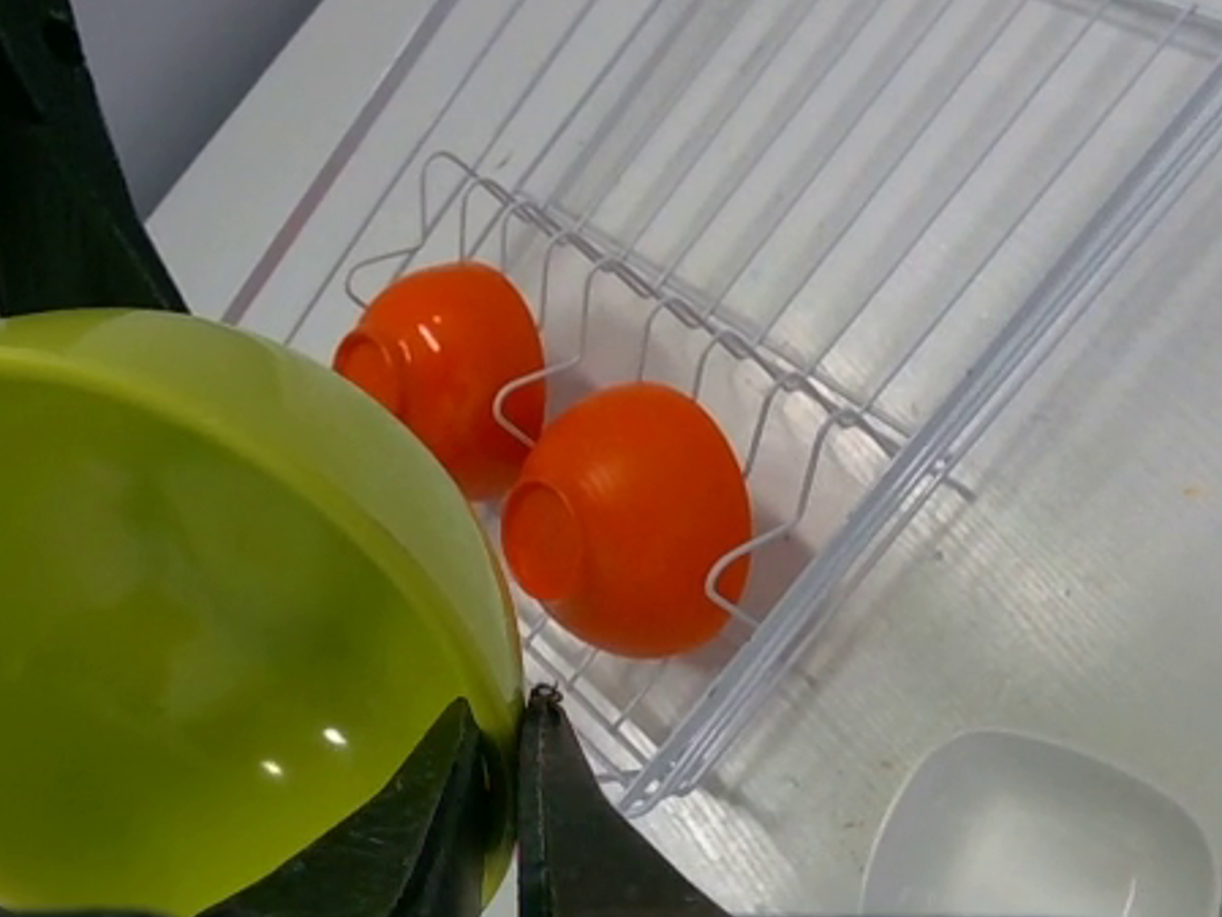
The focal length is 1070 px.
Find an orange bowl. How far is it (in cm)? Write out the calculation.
Location: (627, 504)
Edges: (580, 638), (691, 401)
Apparent size = sqrt((691 - 580)^2 + (638 - 401)^2) = 262 px
Real size: about 9.9 cm
Depth = focal length * real size / apparent size = 1070 * 9.9 / 262 = 40.4 cm
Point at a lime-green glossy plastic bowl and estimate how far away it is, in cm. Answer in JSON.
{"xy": [102, 591], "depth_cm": 18.2}
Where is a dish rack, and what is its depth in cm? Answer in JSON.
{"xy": [815, 189], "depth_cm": 49.3}
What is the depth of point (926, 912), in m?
0.39
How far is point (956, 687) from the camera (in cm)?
41.8
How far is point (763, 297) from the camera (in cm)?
49.4
